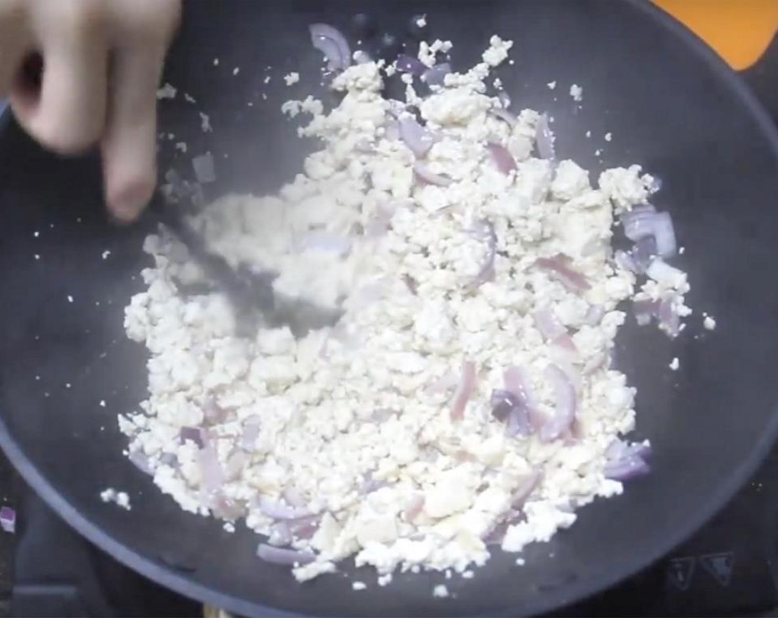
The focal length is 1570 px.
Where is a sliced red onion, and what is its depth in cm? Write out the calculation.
Position in the image: (561, 406)
Opposite edges: (556, 438), (562, 371)
Apparent size = √((562 − 556)² + (438 − 371)²) = 67 px
Actual size ≈ 2.7 cm
Depth = focal length × actual size / apparent size = 1570 × 2.7 / 67 = 63.3 cm
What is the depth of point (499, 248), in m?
0.66
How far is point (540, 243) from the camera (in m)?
0.66
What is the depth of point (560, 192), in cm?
66.8
